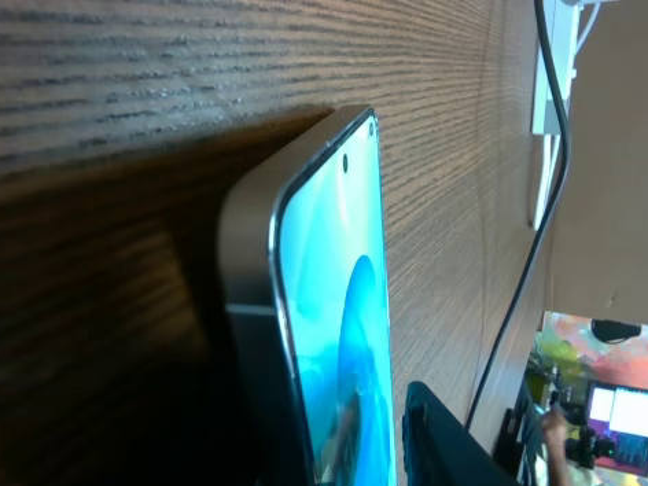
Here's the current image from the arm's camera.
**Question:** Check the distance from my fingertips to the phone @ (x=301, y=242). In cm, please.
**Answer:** about 5.1 cm

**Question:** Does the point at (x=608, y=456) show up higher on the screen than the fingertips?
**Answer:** no

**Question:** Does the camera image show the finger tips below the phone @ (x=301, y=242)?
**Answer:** yes

